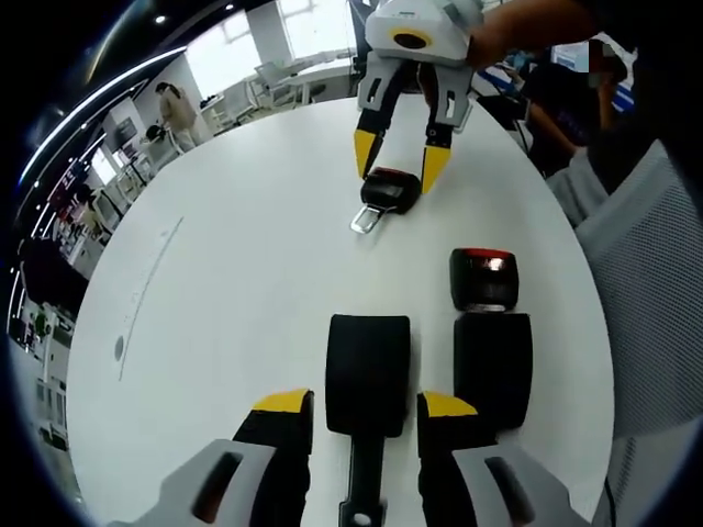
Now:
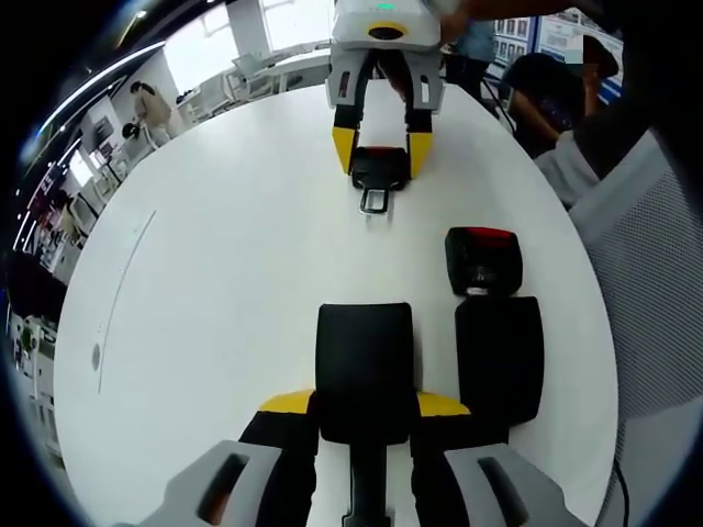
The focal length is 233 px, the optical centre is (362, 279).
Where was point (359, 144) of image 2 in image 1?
[376, 162]
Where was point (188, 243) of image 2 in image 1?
[214, 249]
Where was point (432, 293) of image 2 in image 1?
[433, 307]
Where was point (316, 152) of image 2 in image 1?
[336, 169]
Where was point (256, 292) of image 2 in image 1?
[276, 298]
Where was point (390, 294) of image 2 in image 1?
[393, 307]
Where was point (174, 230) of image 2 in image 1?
[200, 235]
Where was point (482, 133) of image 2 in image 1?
[495, 151]
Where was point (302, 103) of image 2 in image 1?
[324, 118]
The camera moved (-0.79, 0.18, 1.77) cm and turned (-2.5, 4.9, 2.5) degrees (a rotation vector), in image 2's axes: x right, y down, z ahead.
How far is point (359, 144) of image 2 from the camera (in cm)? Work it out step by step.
In image 1: (376, 162)
Lens distortion: too large to triangulate
Depth ≈ 24.8 cm
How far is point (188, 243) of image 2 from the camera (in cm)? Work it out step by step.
In image 1: (214, 249)
Lens distortion: too large to triangulate
Depth ≈ 19.8 cm
